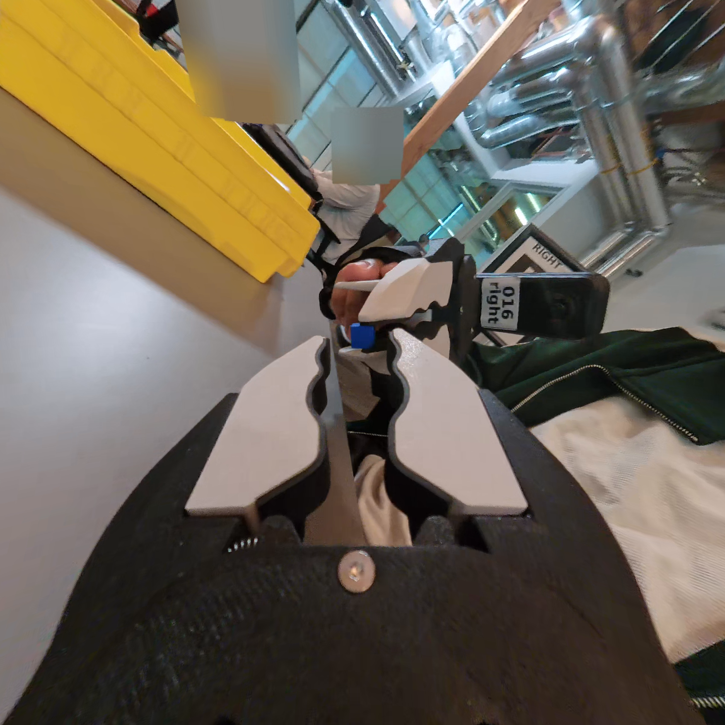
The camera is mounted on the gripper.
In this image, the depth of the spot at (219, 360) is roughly 223 mm.
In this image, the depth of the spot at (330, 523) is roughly 194 mm.
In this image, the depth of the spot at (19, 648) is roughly 82 mm.
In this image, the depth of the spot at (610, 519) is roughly 254 mm.
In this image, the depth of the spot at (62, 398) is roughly 131 mm.
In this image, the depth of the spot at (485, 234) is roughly 4431 mm.
